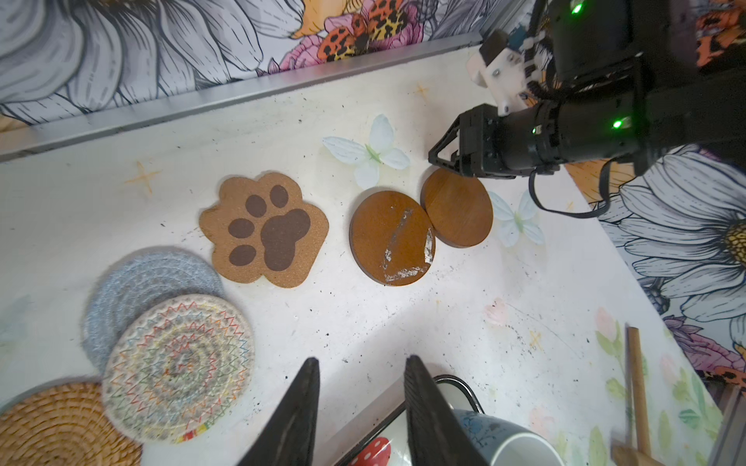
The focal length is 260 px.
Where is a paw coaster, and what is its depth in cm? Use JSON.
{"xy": [266, 230], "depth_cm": 27.6}
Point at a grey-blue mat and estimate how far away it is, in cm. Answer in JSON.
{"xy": [137, 278], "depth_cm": 23.3}
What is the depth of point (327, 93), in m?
0.357
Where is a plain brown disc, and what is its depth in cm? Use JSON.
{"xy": [458, 208], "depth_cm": 35.5}
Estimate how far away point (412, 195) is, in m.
0.351
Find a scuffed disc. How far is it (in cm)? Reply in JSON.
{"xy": [389, 238], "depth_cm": 31.1}
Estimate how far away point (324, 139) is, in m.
0.336
